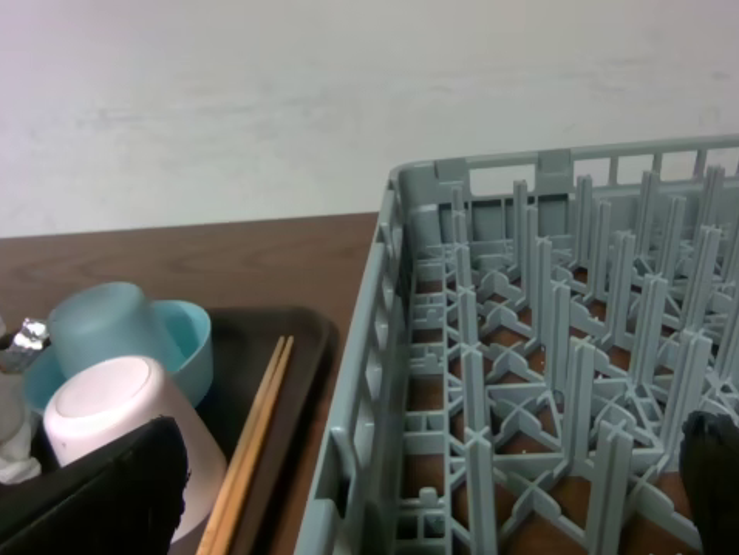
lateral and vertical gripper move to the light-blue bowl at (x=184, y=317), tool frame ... Left: 17.9 cm; down: 11.2 cm.
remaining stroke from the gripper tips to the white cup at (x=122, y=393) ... 12.4 cm.
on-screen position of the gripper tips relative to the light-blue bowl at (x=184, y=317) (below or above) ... Below.
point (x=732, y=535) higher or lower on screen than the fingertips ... Lower.
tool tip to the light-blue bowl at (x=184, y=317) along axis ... 25.3 cm.
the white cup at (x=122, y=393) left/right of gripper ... Left.
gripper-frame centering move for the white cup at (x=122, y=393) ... Left: 14.7 cm; down: 8.2 cm.
